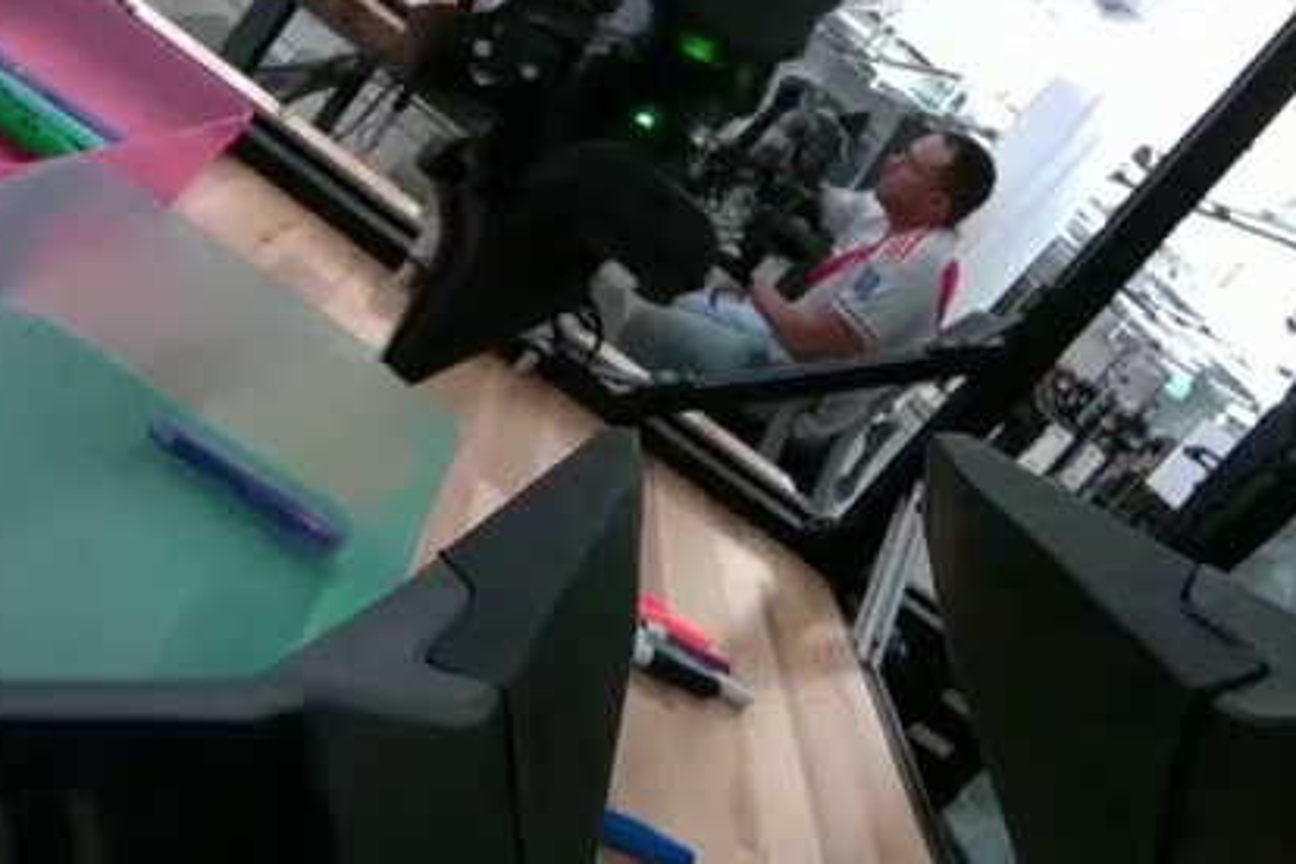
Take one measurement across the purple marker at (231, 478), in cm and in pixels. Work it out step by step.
Real span ~ 8.8 cm
Edge pixels: (152, 423), (334, 550)
Span in the image = sqrt((334 - 152)**2 + (550 - 423)**2) = 222 px
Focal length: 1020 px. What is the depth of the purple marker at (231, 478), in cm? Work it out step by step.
Depth = focal length * real span / span in the image = 1020 * 8.8 / 222 = 40.4 cm
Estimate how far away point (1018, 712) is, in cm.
8.4
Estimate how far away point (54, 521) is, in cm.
33.3
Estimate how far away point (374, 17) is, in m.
1.690
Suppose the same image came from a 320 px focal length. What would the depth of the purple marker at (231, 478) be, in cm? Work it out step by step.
Depth = focal length * real span / span in the image = 320 * 8.8 / 222 = 12.7 cm
